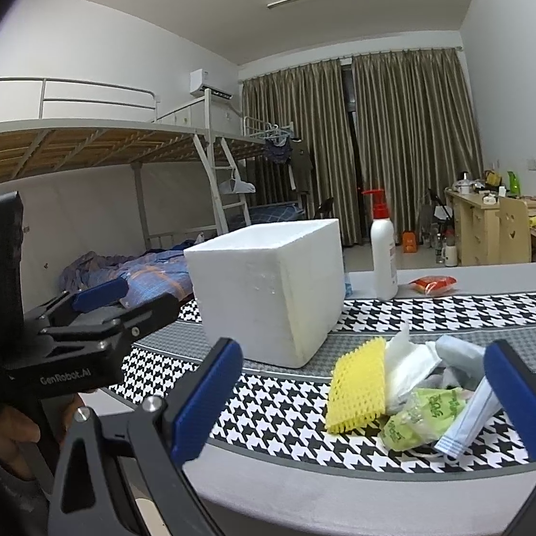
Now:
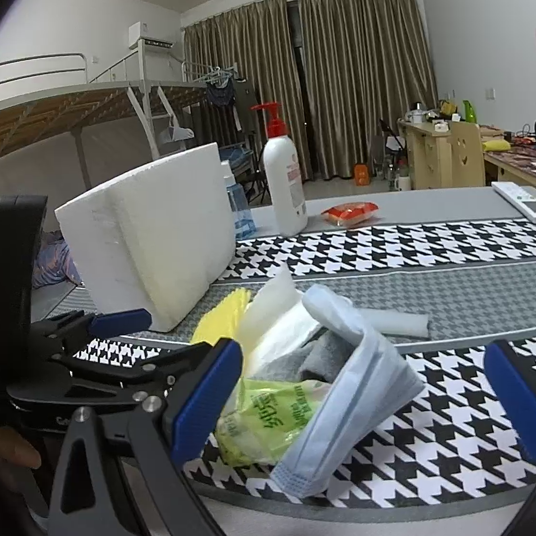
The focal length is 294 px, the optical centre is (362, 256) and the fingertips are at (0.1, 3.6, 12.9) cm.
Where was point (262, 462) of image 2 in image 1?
[424, 442]
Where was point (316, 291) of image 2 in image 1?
[449, 338]
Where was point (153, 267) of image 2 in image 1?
[298, 315]
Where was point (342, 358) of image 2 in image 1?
[463, 380]
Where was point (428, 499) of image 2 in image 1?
[521, 461]
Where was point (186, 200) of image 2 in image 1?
[321, 264]
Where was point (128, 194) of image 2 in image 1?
[289, 255]
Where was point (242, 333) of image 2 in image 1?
[385, 368]
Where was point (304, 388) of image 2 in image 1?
[456, 391]
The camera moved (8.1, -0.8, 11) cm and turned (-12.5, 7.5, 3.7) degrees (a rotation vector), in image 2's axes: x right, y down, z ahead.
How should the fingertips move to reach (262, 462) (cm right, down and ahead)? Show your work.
In image 1: (424, 442)
Lens distortion: too large to triangulate
Depth ≈ 11.1 cm
Right of the camera ≈ -4.9 cm
Down from the camera ≈ 10.0 cm
From the fingertips = (right, down, depth) - fingertips = (-4.9, 10.0, 11.1) - (0.1, 3.6, 12.9) = (-5.0, 6.4, -1.8) cm
Between the fingers? no
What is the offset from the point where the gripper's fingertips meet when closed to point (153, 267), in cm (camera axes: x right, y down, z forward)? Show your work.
In image 1: (298, 315)
Lens distortion: too large to triangulate
Depth ≈ 22.9 cm
Right of the camera ≈ -19.9 cm
Down from the camera ≈ 1.1 cm
From the fingertips = (right, down, depth) - fingertips = (-19.9, 1.1, 22.9) - (0.1, 3.6, 12.9) = (-20.0, -2.5, 10.0) cm
Between the fingers? no
